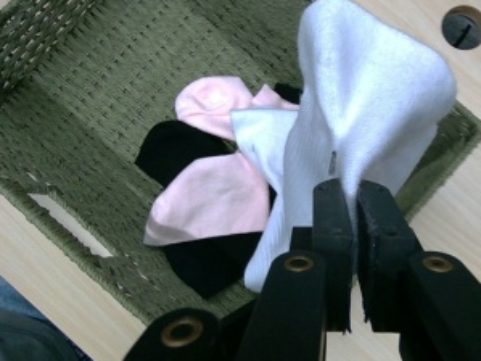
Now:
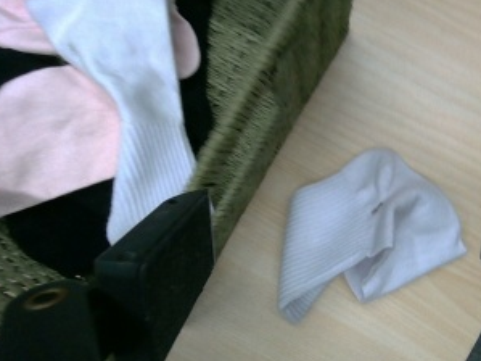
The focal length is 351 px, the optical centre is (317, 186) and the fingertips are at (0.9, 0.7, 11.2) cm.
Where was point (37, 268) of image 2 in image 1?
[185, 287]
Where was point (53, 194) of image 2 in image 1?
[204, 235]
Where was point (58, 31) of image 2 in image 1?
[244, 134]
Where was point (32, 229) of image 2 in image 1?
[184, 258]
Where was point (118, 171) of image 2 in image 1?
[265, 236]
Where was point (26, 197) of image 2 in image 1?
[186, 234]
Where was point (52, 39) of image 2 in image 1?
[237, 137]
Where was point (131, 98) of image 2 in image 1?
[285, 192]
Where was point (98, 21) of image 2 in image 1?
[274, 135]
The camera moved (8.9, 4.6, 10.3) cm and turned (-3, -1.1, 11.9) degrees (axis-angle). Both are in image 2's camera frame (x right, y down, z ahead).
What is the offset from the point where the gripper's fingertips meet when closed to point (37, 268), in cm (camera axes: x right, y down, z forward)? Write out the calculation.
Match in image 1: (185, 287)
Lens distortion: small
Without the rotation = (185, 287) rotated by (3, 1.1, -11.9) degrees = (216, 291)
Parallax in x = 216 - 37 = 179 px
Pixels from centre = 216 - 317 = -101 px
Depth = (focal length × move right - pixels from centre × move ahead) / parallax = (351 × 8.9 - (-101) × 10.3) / 179 = (3123.9 - (-1040.3)) / 179 = 4164.2 / 179 = 23.3 cm
Right of the camera ≈ -18.8 cm
Down from the camera ≈ 5.5 cm
From the fingertips = (right, down, depth) - fingertips = (-18.8, 5.5, 23.3) - (0.9, 0.7, 11.2) = (-19.7, 4.8, 12.1) cm
Is that point where the fingertips would close? no
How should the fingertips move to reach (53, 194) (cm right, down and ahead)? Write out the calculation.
Match in image 1: (204, 235)
Lens distortion: small
Without the rotation = (204, 235) rotated by (3, 1.1, -11.9) degrees = (223, 237)
Parallax in x = 223 - 53 = 170 px
Pixels from centre = 223 - 317 = -94 px
Depth = (focal length × move right - pixels from centre × move ahead) / parallax = (351 × 8.9 - (-94) × 10.3) / 170 = (3123.9 - (-968.2)) / 170 = 4092.1 / 170 = 24.1 cm
Right of the camera ≈ -18.3 cm
Down from the camera ≈ 0.5 cm
From the fingertips = (right, down, depth) - fingertips = (-18.3, 0.5, 24.1) - (0.9, 0.7, 11.2) = (-19.2, -0.2, 12.9) cm
Is that point where the fingertips would close? no
